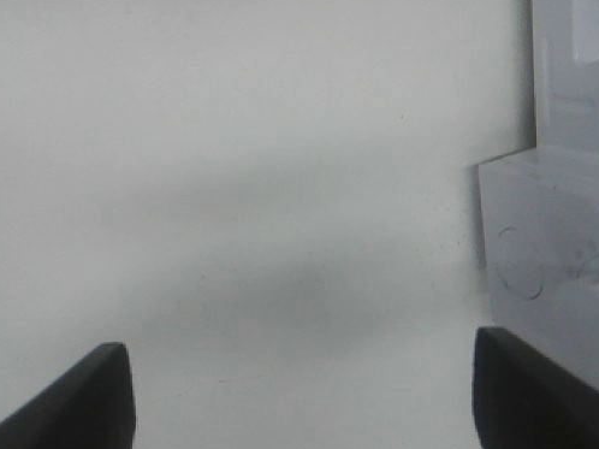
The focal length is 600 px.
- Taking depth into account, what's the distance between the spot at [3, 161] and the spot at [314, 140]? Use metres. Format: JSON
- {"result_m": 0.143}
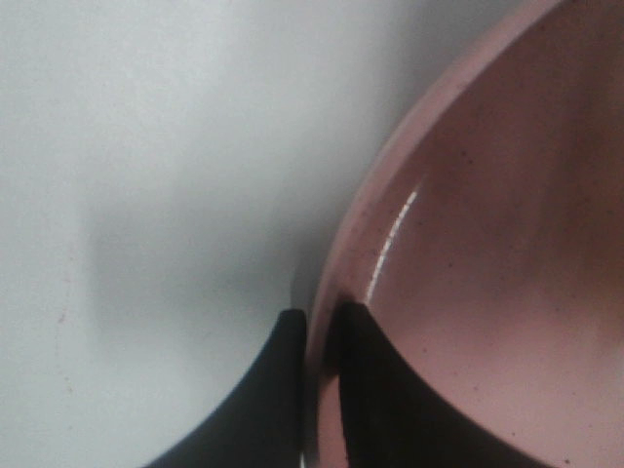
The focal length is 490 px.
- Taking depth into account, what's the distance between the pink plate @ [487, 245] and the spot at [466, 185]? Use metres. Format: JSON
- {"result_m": 0.017}
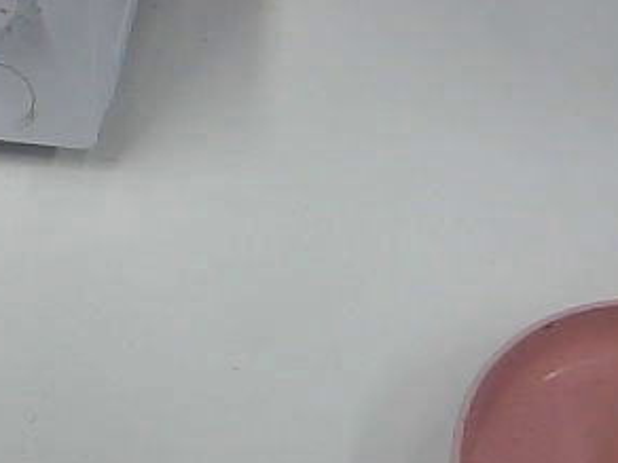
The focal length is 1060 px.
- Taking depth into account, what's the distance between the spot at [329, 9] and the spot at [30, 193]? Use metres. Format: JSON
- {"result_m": 0.225}
